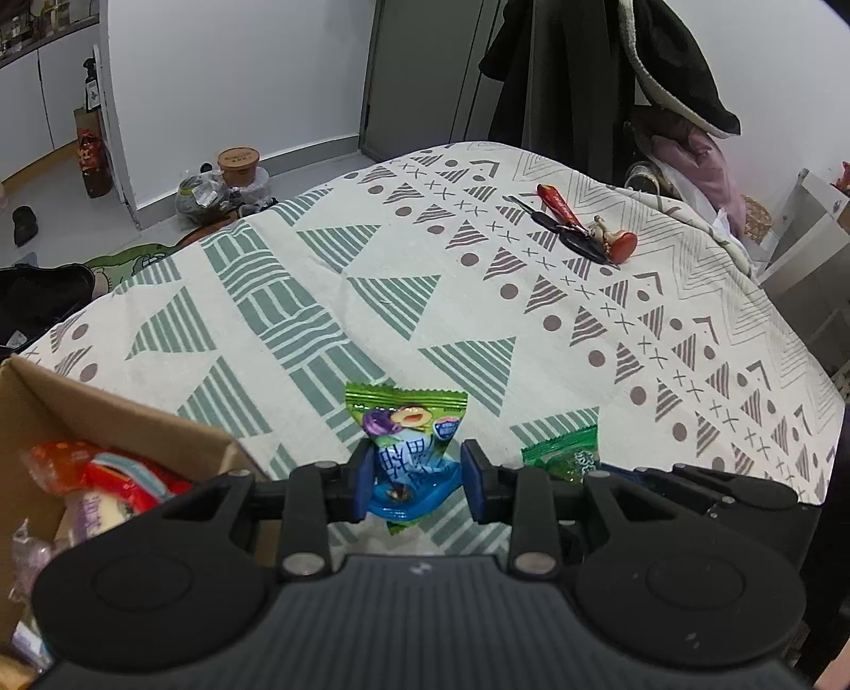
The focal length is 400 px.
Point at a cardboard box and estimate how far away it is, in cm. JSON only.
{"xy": [84, 406], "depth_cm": 12.5}
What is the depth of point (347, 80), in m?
1.20
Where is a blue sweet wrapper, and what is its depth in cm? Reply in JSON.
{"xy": [411, 427], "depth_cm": 14.4}
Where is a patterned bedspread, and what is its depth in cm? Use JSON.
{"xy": [405, 274], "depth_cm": 32.2}
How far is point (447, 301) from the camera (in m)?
0.31
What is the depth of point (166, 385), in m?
0.23
